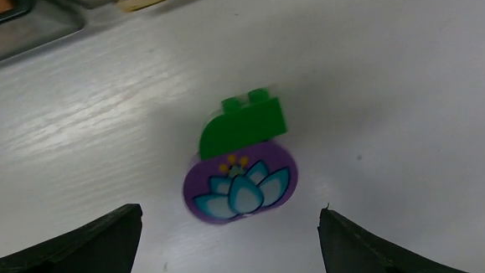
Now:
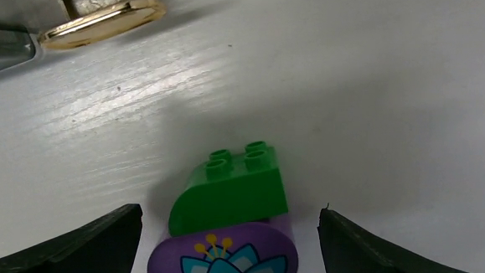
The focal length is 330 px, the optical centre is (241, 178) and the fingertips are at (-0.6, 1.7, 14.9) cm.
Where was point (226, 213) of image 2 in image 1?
[242, 137]
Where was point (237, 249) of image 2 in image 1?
[251, 166]
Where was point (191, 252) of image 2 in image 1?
[217, 172]
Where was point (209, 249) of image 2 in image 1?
[230, 167]
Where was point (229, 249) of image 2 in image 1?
[246, 166]
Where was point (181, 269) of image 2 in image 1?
[209, 187]
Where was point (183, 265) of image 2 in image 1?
[211, 184]
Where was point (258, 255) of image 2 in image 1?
[268, 169]
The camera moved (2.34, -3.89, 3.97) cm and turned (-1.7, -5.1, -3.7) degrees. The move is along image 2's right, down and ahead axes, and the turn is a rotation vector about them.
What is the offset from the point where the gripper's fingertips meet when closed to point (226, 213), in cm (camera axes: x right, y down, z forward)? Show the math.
In image 1: (242, 137)
Lens distortion: small
Without the rotation = (242, 137) rotated by (1.7, 5.1, 3.7) degrees = (274, 128)
Disparity in y = 128 - 213 = -85 px
Pixels from centre = 128 - 178 = -50 px
Depth = (focal length × move down - pixels from centre × move ahead) / disparity = (330 × (-3.89) - (-50) × 3.97) / (-85) = (-1283.7 - (-198.5)) / (-85) = -1085.2 / (-85) = 12.8 cm
Right of the camera = (x - centre x) × depth / focal length = (226 - 241) × 12.8 / 330 = -0.6 cm
Down from the camera = (y - centre y) × depth / focal length = (213 - 178) × 12.8 / 330 = 1.4 cm
Offset = (right, down, depth) - fingertips = (-0.6, 1.4, 12.8) - (-0.6, 1.7, 14.9) = (0.0, -0.3, -2.1) cm
Would the fingertips close on that exact spot? no
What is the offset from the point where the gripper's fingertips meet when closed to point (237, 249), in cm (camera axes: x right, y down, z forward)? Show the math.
In image 1: (251, 166)
Lens distortion: small
Without the rotation = (251, 166) rotated by (1.7, 5.1, 3.7) degrees = (282, 158)
Disparity in y = 158 - 249 = -91 px
Pixels from centre = 158 - 178 = -20 px
Depth = (focal length × move down - pixels from centre × move ahead) / disparity = (330 × (-3.89) - (-20) × 3.97) / (-91) = (-1283.7 - (-79.4)) / (-91) = -1204.3 / (-91) = 13.2 cm
Right of the camera = (x - centre x) × depth / focal length = (237 - 241) × 13.2 / 330 = -0.2 cm
Down from the camera = (y - centre y) × depth / focal length = (249 - 178) × 13.2 / 330 = 2.8 cm
Offset = (right, down, depth) - fingertips = (-0.2, 2.8, 13.2) - (-0.6, 1.7, 14.9) = (0.4, 1.1, -1.7) cm
Would the fingertips close on that exact spot? yes
